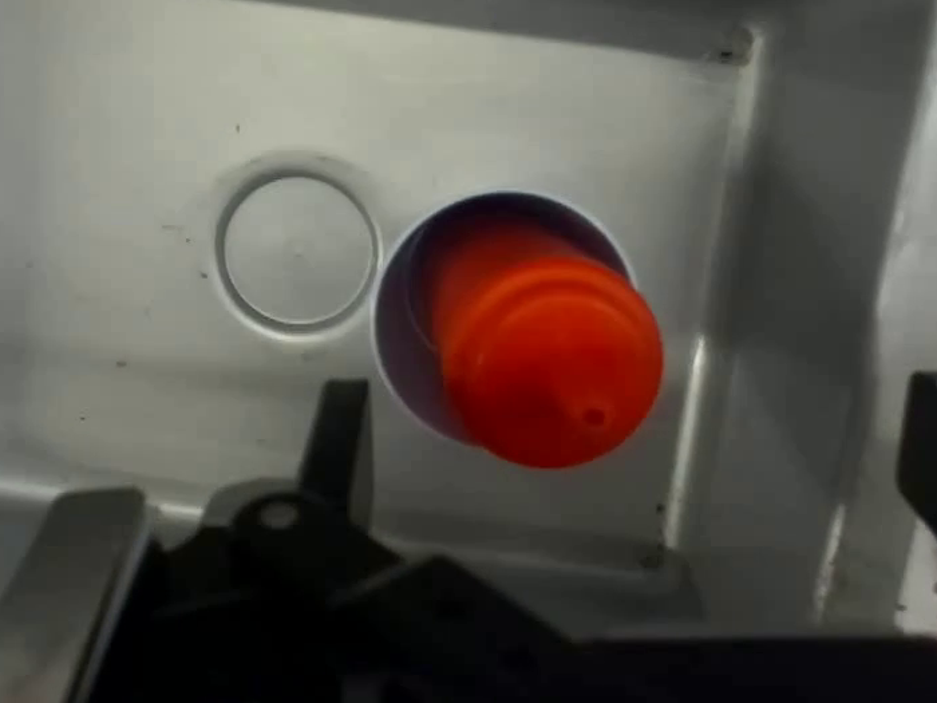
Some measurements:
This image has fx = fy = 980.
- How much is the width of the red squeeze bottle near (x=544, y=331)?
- Approximately 3.3 centimetres.
